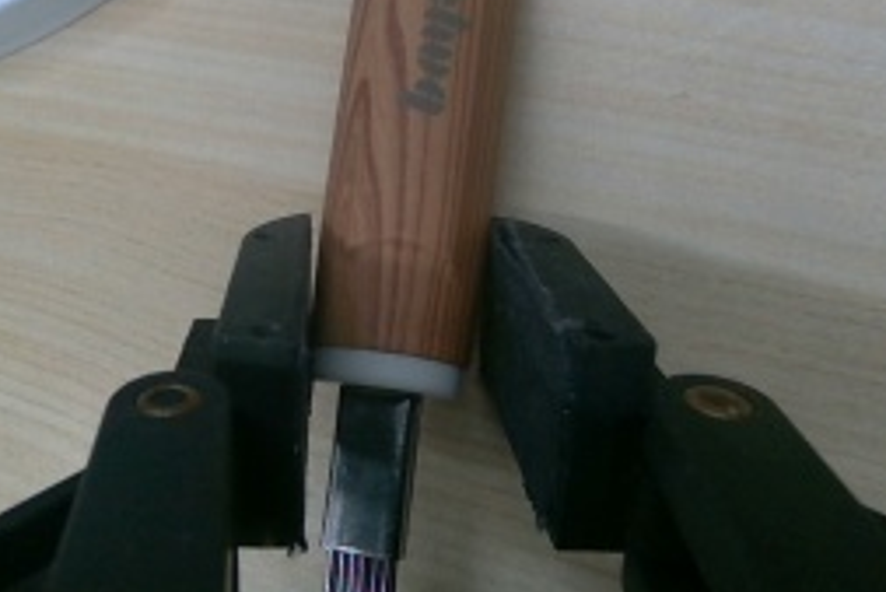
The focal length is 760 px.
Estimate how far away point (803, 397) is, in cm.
9.8
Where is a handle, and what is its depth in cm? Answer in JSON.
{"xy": [411, 180], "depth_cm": 8.4}
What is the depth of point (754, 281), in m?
0.103
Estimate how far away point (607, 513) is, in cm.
7.2
